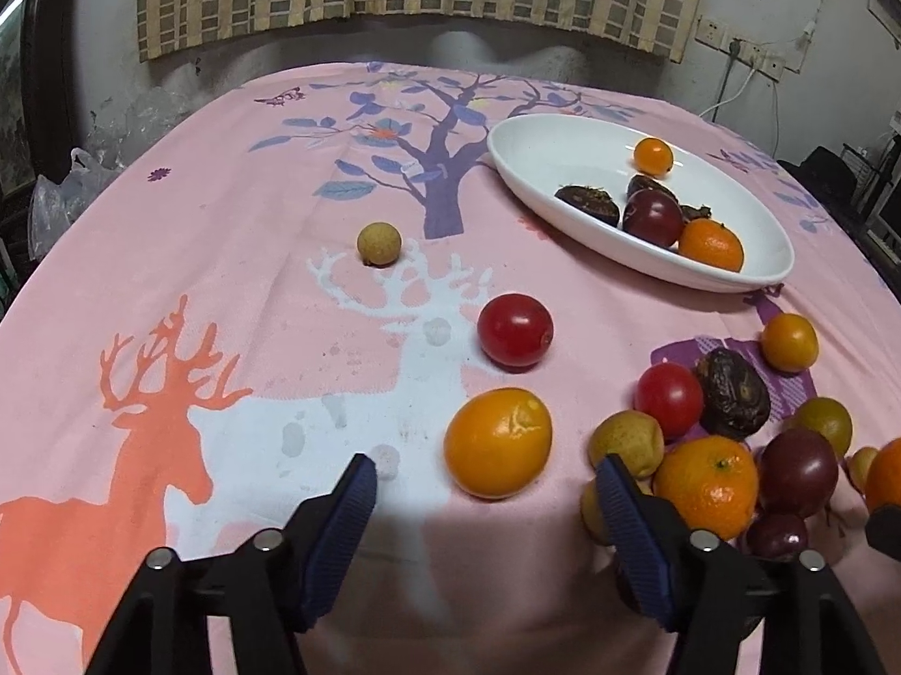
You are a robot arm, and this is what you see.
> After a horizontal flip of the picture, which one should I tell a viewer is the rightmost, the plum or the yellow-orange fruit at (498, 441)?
The yellow-orange fruit
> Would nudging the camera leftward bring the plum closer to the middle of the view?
No
